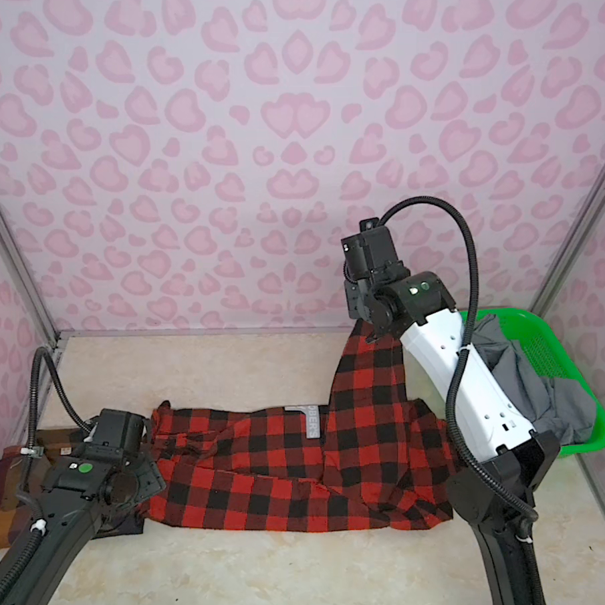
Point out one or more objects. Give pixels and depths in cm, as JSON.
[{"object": "green plastic basket", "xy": [521, 327], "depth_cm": 113.4}]
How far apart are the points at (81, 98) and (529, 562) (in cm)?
98.3
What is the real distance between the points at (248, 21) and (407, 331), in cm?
56.6
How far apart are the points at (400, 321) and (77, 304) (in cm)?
85.0
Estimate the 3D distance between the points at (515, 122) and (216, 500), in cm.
87.7
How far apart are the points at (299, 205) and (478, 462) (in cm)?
64.2
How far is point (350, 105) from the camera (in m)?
0.88
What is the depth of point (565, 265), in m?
1.09
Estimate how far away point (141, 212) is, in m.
1.02
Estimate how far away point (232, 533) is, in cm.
90.8
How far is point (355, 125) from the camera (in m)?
0.90
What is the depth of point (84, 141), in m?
0.91
